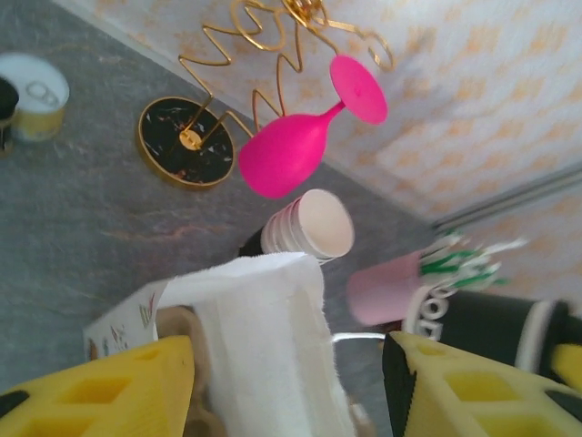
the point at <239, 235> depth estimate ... 57 centimeters.
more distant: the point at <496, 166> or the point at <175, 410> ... The point at <496, 166>.
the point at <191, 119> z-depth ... 56 centimeters.
